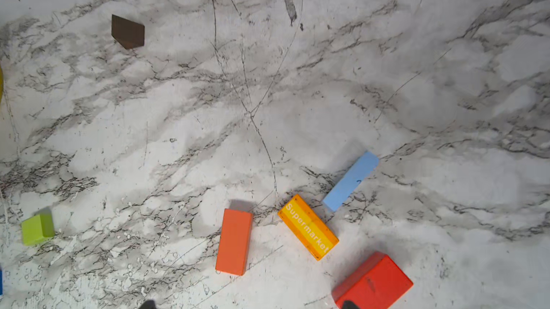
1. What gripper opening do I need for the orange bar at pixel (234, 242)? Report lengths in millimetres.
30 millimetres
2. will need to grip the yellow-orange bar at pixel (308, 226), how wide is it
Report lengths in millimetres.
28 millimetres
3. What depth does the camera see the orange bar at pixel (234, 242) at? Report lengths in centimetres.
24.9 centimetres
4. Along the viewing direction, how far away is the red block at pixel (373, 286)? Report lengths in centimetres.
20.5 centimetres
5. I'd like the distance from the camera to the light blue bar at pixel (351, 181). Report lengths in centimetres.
22.1 centimetres
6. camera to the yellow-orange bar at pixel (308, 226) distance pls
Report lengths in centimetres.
23.6 centimetres
